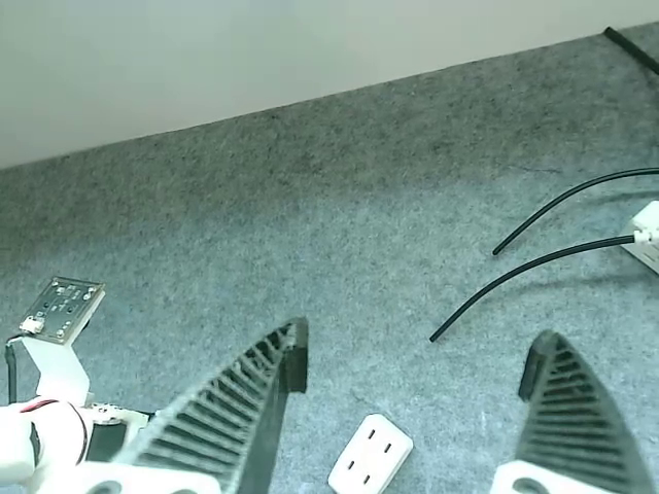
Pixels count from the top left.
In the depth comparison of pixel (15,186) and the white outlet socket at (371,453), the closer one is the white outlet socket at (371,453).
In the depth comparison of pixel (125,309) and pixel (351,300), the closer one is pixel (351,300).
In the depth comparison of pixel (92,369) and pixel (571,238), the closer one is pixel (571,238).
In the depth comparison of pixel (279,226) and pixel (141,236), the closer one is pixel (279,226).
